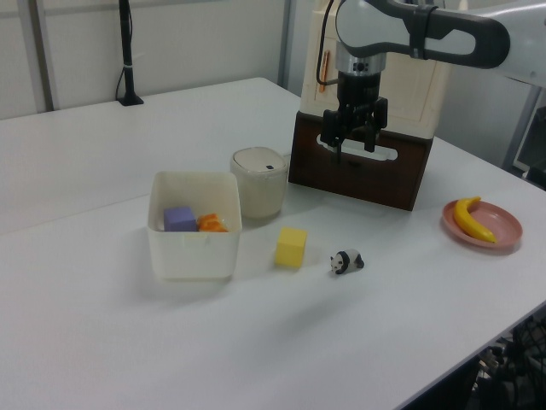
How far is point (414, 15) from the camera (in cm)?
67.2
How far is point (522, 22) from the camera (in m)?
0.611
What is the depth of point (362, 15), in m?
0.714
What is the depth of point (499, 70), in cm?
64.4
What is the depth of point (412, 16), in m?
0.674
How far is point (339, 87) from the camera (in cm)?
91.6
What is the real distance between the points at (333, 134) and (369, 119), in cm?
8.3
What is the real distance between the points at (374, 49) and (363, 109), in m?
0.218
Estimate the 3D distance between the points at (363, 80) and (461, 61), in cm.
24.9
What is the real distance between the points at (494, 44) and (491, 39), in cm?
0.7
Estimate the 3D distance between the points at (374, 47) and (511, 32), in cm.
18.2
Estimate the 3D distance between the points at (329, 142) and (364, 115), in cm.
8.8
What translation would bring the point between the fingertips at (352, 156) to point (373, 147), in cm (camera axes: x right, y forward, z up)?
4.1, 1.0, 1.9
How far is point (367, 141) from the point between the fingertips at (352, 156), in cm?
4.8
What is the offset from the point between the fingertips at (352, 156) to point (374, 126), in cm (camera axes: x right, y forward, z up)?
3.6, -2.4, 5.4
